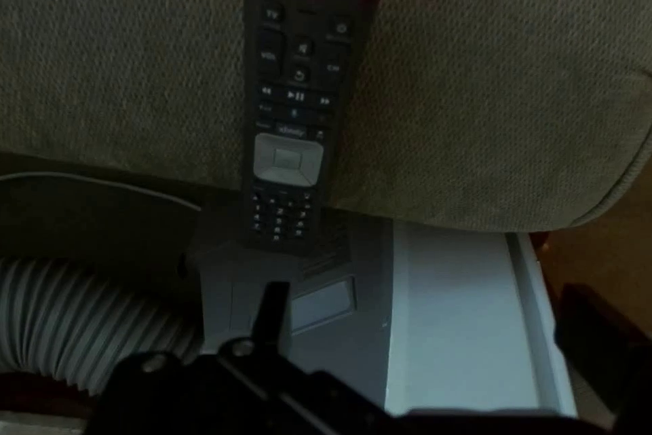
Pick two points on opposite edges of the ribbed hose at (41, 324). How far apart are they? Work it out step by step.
Real size ≈ 12.1 cm
Endpoints: (37, 261), (46, 376)
Size in pixels = √((46 − 37)² + (376 − 261)²) = 115 px
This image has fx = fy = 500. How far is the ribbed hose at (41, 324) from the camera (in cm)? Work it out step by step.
Distance from the camera = focal length × real size / size in pixels = 500 × 12.1 / 115 = 52.6 cm
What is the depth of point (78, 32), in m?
0.229
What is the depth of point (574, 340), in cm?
14.9
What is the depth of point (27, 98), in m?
0.252
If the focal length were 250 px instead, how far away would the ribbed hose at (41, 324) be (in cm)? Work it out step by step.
Distance from the camera = focal length × real size / size in pixels = 250 × 12.1 / 115 = 26.3 cm
